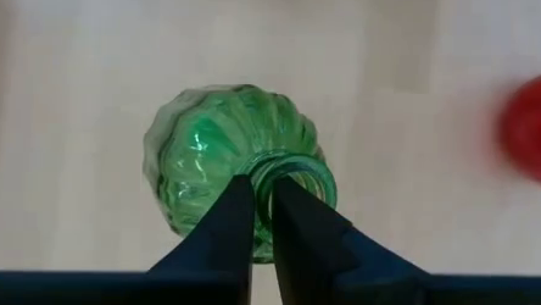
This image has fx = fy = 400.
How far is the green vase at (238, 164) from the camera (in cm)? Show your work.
Physical span ≈ 5.2 cm
Edge pixels: (170, 225), (297, 112)
Apparent span = √((297 − 170)² + (225 − 112)²) = 170 px
Distance from the camera = focal length × physical span ÷ apparent span = 400 × 5.2 ÷ 170 = 12.2 cm
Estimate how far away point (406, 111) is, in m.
0.26
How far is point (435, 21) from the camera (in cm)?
25.5
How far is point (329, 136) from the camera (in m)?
0.26
